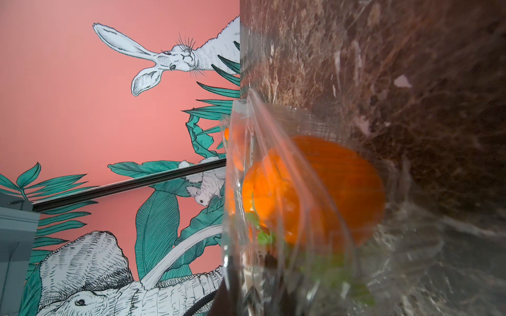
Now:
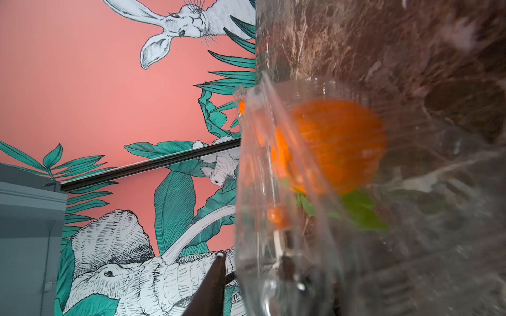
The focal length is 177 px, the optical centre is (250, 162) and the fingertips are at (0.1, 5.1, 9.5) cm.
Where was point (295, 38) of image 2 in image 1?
[270, 87]
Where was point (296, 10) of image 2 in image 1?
[270, 67]
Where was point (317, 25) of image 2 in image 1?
[285, 85]
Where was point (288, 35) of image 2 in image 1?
[265, 83]
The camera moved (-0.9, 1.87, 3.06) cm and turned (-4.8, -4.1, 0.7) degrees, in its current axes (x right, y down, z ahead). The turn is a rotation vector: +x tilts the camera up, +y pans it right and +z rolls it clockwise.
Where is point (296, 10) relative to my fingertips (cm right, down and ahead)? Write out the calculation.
In image 1: (270, 67)
Lens distortion: small
With the camera's turn undone = (270, 67) rotated by (4.8, 4.1, -0.7) degrees = (283, 45)
Shift in y = 45 - 10 = 35 px
Pixels from centre = 45 - 162 = -117 px
Depth = (focal length * move down - pixels from centre * move ahead) / shift = (177 * 1.87 - (-117) * 3.06) / 35 = (330.99 - (-358.02)) / 35 = 689.01 / 35 = 19.7 cm
Right of the camera ~ 5.1 cm
Down from the camera ~ -15.8 cm
Offset = (right, down, depth) - fingertips = (5.1, -15.8, 19.7) - (0.1, 5.1, 9.5) = (5.0, -20.9, 10.2) cm
Is that point where the fingertips would close? no
